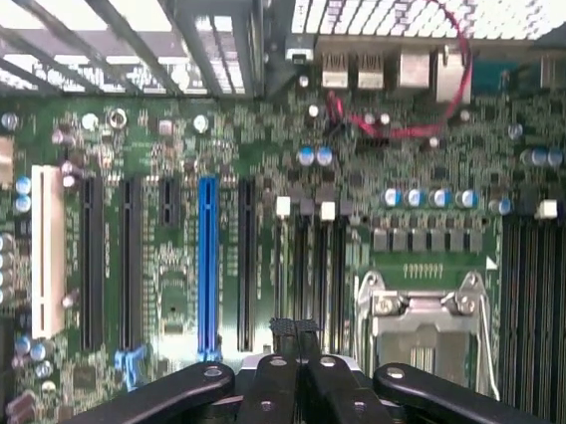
In this image, the depth of the green motherboard seen at x=428, y=234 is roughly 211 mm.
As the crow flies, the green motherboard seen at x=428, y=234 to the shiny metal chip socket seen at x=423, y=315 is 43 mm.
From where the picture was taken, the shiny metal chip socket seen at x=423, y=315 is about 208 mm away.
From the viewpoint of this photo, the spot at x=207, y=369 is 102 mm away.
